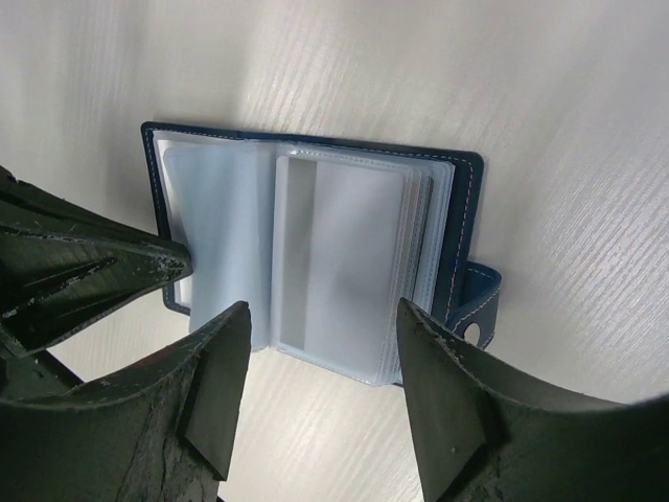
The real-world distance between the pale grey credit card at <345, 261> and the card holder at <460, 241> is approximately 47mm.
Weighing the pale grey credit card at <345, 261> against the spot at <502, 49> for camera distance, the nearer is the spot at <502, 49>.
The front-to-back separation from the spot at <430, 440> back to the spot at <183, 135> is 94mm.
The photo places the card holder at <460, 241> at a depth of 154mm.
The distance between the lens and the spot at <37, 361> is 317mm.
